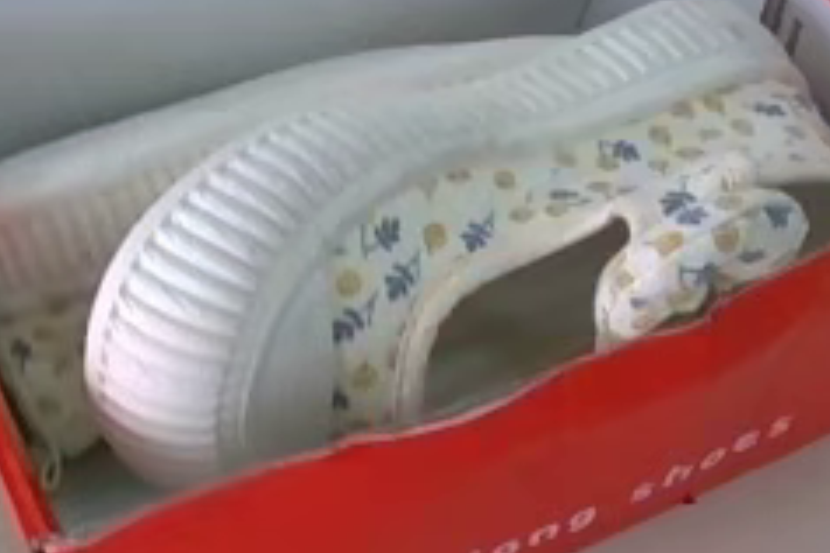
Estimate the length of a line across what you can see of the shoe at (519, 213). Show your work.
Real size: about 14.6 cm
Edge pixels: (90, 350), (821, 118)
Size in the image = sqrt((821 - 90)^2 + (350 - 118)^2) = 767 px
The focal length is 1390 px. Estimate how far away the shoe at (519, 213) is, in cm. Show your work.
Depth = focal length * real size / size in the image = 1390 * 14.6 / 767 = 26.5 cm
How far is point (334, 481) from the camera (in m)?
0.221
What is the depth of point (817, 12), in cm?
28.4
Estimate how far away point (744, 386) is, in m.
0.259
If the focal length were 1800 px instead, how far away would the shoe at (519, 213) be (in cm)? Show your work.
Depth = focal length * real size / size in the image = 1800 * 14.6 / 767 = 34.3 cm
